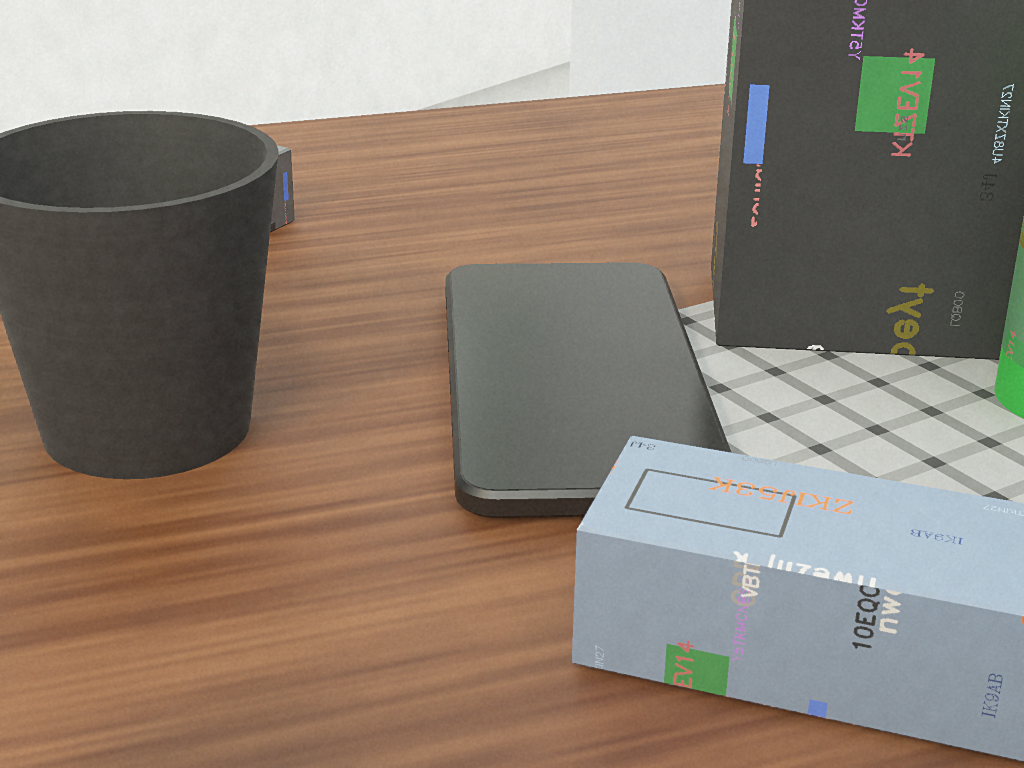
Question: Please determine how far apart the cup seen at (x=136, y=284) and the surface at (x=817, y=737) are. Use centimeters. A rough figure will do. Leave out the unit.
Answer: 19

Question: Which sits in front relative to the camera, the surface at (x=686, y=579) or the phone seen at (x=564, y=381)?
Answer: surface at (x=686, y=579)

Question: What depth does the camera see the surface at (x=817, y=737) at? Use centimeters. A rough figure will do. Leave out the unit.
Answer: 32

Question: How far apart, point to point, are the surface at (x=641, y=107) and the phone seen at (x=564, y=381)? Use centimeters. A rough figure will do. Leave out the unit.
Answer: 31

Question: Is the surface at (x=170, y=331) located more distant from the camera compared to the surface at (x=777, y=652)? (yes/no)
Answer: Yes.

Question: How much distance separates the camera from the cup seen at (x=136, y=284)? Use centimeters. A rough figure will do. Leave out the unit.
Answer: 38

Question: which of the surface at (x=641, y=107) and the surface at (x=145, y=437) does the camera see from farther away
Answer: surface at (x=641, y=107)

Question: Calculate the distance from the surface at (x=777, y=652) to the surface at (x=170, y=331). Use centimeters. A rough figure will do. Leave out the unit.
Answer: 17

